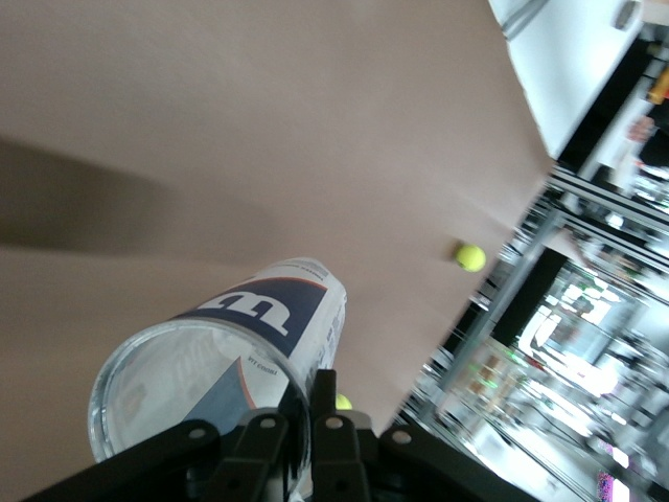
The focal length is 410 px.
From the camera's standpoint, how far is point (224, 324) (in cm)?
14.0

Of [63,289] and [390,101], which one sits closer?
[63,289]

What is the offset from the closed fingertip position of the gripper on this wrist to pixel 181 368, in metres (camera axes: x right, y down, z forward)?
(-0.063, -0.009, 0.025)

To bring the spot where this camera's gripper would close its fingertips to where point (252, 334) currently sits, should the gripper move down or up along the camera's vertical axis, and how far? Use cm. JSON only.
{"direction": "up", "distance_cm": 3.6}

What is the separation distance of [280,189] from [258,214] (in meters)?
0.039

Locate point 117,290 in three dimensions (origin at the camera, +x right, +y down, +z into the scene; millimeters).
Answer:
(-211, 33, 385)

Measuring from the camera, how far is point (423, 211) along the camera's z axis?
2.532ft

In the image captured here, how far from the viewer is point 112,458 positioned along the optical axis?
0.100m

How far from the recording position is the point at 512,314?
190.4 centimetres

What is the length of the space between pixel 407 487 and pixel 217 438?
53mm

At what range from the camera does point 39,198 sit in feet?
0.977

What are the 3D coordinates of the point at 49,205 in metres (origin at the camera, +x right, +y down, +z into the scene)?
(-0.219, -0.038, 0.305)

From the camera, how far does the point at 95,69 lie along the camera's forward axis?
0.924ft

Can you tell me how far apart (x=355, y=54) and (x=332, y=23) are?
0.052 metres

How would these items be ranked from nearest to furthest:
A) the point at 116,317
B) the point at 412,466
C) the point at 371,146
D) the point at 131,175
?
the point at 412,466
the point at 131,175
the point at 116,317
the point at 371,146

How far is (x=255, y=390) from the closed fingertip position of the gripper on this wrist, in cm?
5.5

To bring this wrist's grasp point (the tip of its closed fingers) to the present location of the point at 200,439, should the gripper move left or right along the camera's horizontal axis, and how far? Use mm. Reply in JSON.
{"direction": "left", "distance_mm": 26}

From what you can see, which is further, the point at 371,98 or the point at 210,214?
the point at 371,98

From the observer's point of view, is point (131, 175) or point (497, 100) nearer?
point (131, 175)

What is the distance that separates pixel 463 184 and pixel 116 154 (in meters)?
0.681

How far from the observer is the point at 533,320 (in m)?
1.829

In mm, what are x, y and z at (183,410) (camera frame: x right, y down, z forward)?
(-71, 71, 185)

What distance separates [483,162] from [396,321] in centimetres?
41.0

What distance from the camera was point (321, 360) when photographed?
16.1 centimetres

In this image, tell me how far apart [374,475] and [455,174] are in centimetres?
74.2

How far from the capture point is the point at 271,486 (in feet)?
0.296

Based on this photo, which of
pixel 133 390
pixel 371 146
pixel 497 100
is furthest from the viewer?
pixel 497 100
